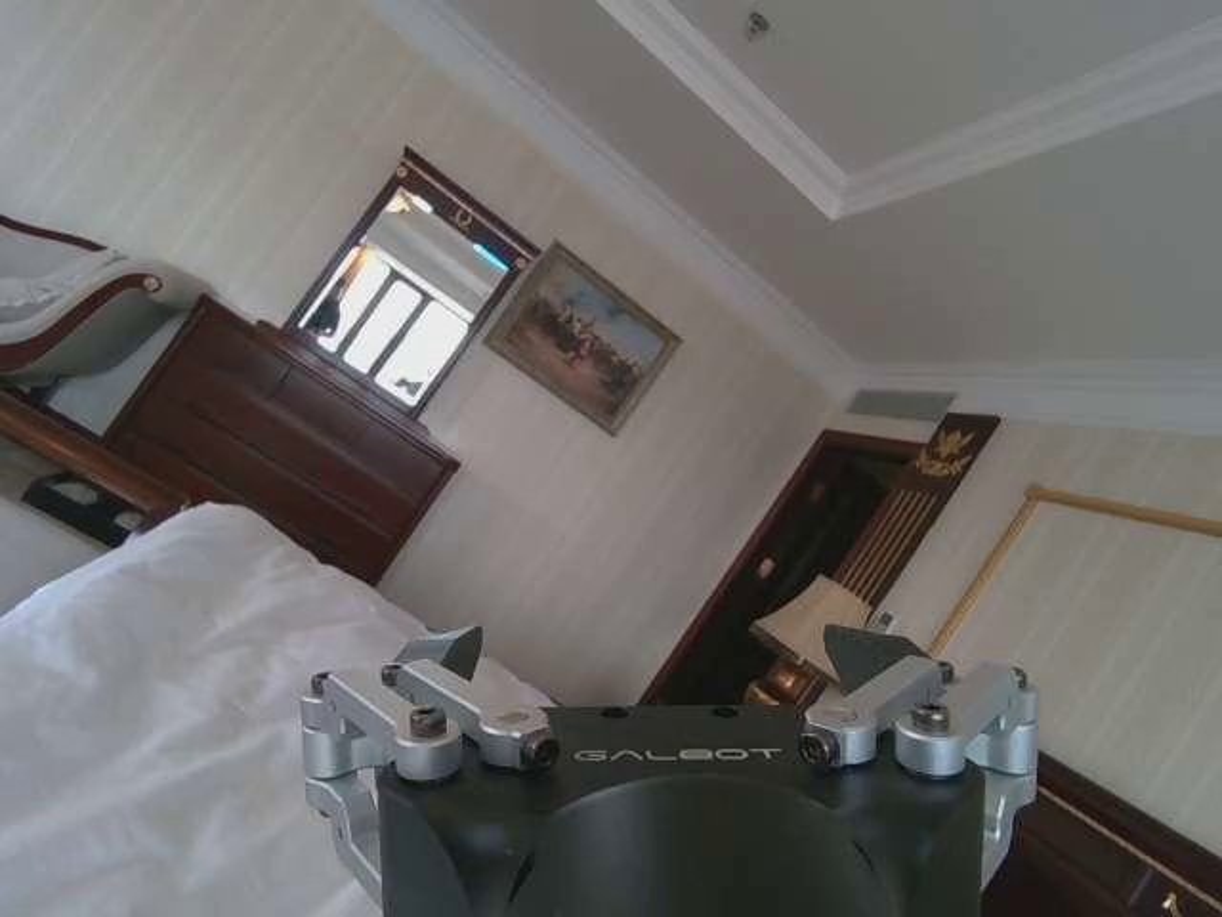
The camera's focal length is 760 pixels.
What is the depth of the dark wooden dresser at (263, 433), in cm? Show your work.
True span ≈ 111.6 cm
Edges: (157, 363), (411, 530)
Span in the image = sqrt((411 - 157)^2 + (530 - 363)^2) = 304 px
Depth = focal length * true span / span in the image = 760 * 111.6 / 304 = 279.0 cm
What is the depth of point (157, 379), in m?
2.764
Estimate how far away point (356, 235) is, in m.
3.255
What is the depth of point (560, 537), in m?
3.739
